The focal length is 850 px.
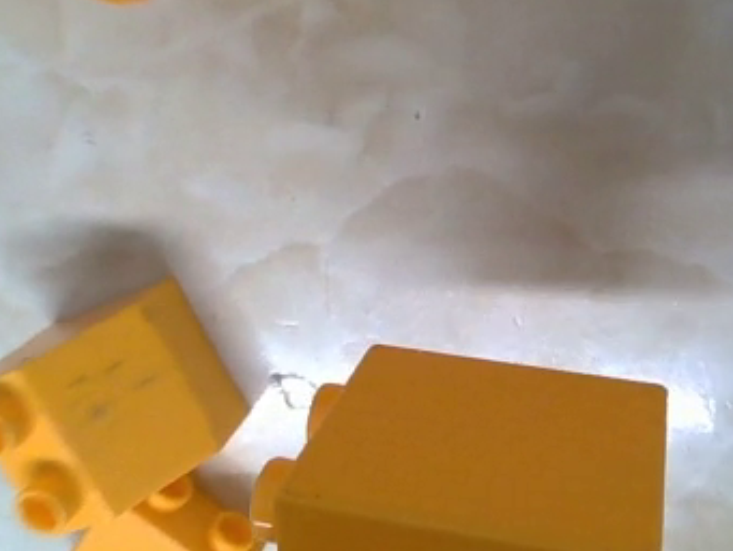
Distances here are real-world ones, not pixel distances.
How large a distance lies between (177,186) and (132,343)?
0.095ft

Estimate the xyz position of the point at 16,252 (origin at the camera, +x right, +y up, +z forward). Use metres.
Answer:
(-0.068, 0.004, 0.172)

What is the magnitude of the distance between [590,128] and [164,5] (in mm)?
73

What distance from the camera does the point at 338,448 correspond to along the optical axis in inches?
3.66

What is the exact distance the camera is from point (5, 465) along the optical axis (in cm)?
15.3

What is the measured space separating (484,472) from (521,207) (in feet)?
0.206

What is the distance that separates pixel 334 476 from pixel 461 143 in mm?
69

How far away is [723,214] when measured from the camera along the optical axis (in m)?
0.131

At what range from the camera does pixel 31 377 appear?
0.479ft

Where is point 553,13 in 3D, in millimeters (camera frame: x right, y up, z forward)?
(29, 40, 128)

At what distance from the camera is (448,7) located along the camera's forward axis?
13.2 cm

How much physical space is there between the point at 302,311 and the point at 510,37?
6.2 centimetres

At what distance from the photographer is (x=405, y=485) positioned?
0.285 feet

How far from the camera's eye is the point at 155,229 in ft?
0.531

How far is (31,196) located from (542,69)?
99 millimetres

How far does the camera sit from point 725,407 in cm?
14.3

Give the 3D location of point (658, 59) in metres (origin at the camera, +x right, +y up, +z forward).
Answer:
(0.045, 0.033, 0.126)

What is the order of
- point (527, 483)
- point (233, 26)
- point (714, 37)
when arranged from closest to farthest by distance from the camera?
point (527, 483) < point (714, 37) < point (233, 26)

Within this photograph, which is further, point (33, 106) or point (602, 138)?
point (33, 106)

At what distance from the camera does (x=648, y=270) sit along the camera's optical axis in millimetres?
138

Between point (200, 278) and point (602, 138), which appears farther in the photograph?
point (200, 278)

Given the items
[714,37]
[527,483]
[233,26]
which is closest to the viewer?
[527,483]
